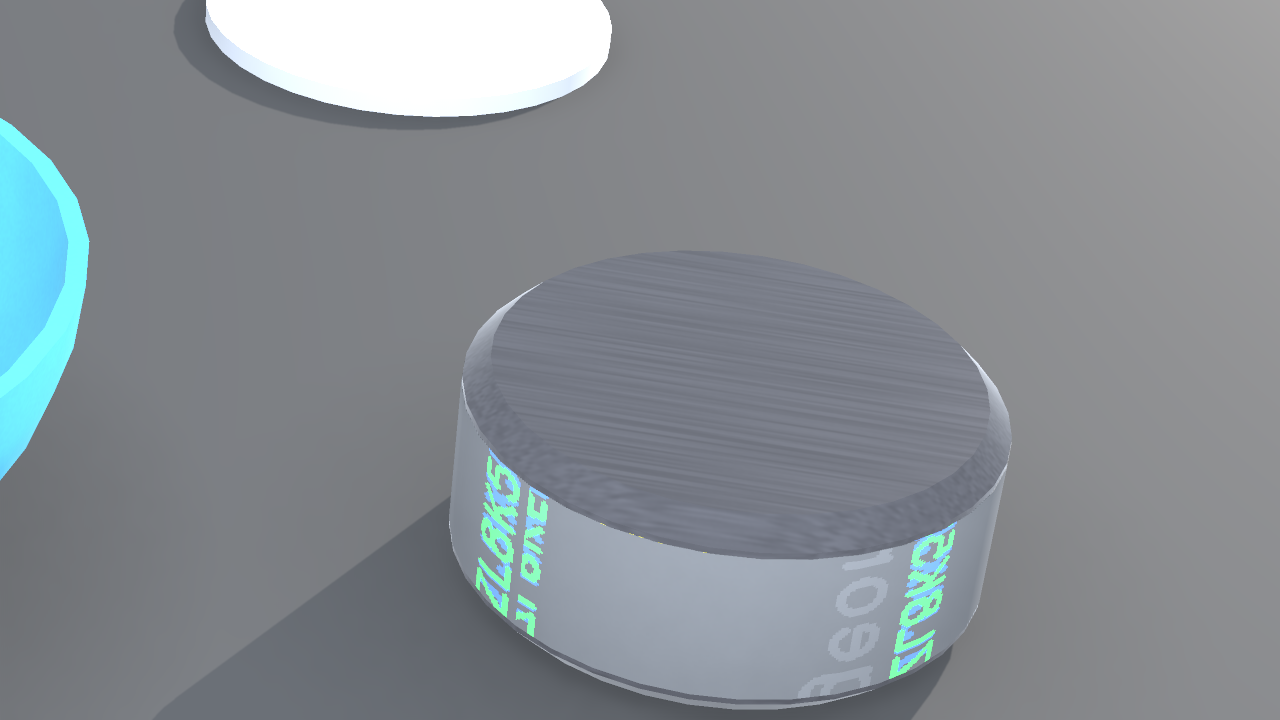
What is the Euclidean distance between the spot at column 888, row 434 and the can at pixel column 726, row 478?
1: 6 centimeters
2: 3 centimeters
2
the depth at the spot at column 100, row 255?
1: 53 centimeters
2: 85 centimeters
1
How far back from the lens is the can at pixel column 726, row 478?
1: 74 centimeters
2: 226 centimeters
3: 129 centimeters
4: 42 centimeters
4
How big is the depth gap between the spot at column 403, row 80 and the spot at column 7, row 556?
1: 9 centimeters
2: 24 centimeters
3: 39 centimeters
4: 15 centimeters
4
Depth-wise, which is further back, the spot at column 666, row 625 or the spot at column 1016, row 506?
1: the spot at column 666, row 625
2: the spot at column 1016, row 506
2
How far into the scene is the spot at column 888, row 434, counting from the camera?
1: 44 centimeters
2: 74 centimeters
1
Determine whether the spot at column 495, row 607 is positioned at a distance of less than 20 centimeters from the camera.
1: Yes
2: No
2
